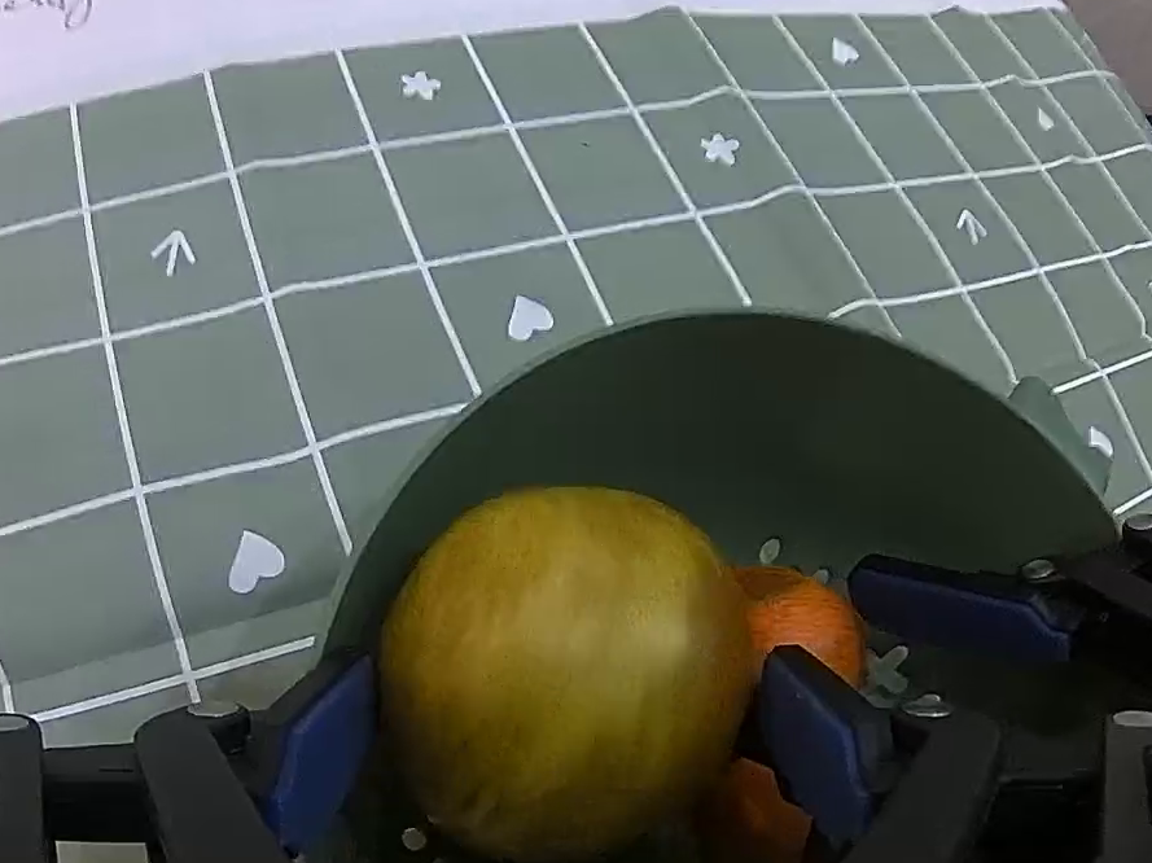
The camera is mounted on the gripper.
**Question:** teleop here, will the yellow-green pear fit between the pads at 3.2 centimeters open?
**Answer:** no

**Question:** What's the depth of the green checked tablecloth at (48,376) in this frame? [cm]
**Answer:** approximately 23.7 centimeters

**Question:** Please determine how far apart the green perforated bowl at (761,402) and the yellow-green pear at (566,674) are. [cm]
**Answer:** approximately 10.6 centimeters

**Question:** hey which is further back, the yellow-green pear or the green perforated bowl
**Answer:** the green perforated bowl

